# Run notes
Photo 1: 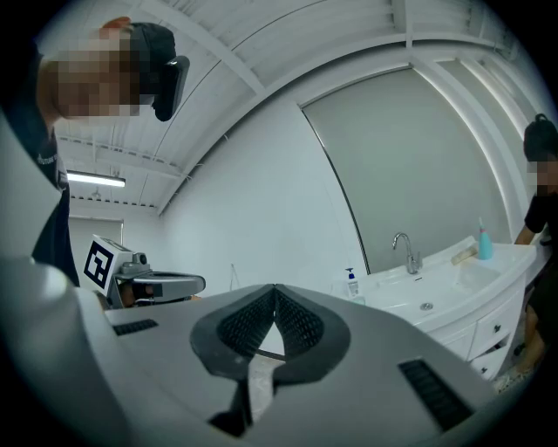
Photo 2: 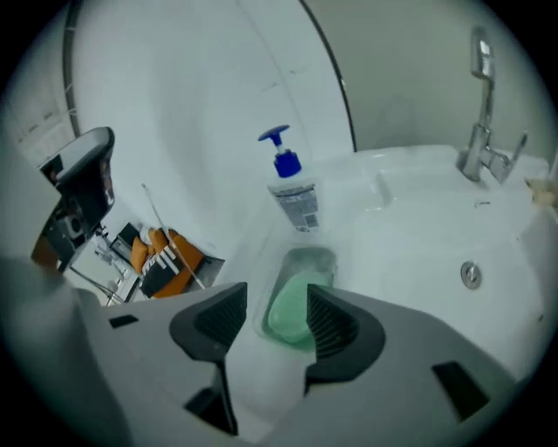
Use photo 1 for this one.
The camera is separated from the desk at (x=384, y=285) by 0.58 m.
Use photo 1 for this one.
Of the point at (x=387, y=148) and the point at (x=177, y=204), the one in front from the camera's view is the point at (x=387, y=148).
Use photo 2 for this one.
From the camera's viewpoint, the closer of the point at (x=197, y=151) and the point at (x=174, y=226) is the point at (x=197, y=151).
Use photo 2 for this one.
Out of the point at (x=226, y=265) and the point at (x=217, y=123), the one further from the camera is the point at (x=217, y=123).
